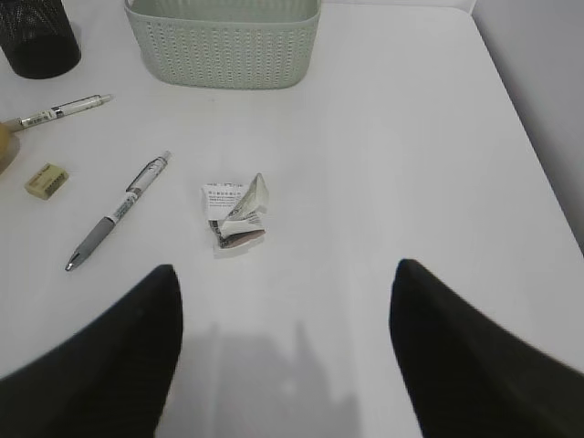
Query: Where in the image can you see the waste paper? Not visible? Then just say "unknown".
Result: <234, 216>
Query: how far apart the spot at <409, 360> and the spot at <258, 229>
Tell me briefly.
Result: Approximately 29.6 cm.
Query: how far away is the spot at <400, 348> from the camera in this shot
Answer in a sentence.
Result: Its depth is about 11.5 cm.
